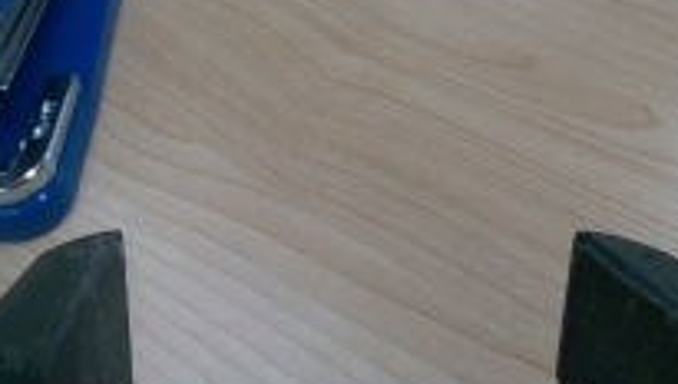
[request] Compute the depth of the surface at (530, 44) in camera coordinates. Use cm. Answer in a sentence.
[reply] The depth is 24.7 cm.
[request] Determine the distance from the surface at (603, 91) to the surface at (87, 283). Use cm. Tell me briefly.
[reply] Approximately 19.2 cm.
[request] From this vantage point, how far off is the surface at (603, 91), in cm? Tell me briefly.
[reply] Around 23.3 cm.
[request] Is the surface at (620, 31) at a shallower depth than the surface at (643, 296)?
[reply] No.
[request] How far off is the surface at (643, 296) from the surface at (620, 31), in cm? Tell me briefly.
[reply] Close to 18.8 cm.
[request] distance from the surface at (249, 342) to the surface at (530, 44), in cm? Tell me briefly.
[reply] About 14.1 cm apart.
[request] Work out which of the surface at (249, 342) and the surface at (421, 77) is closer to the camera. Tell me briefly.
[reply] The surface at (249, 342).
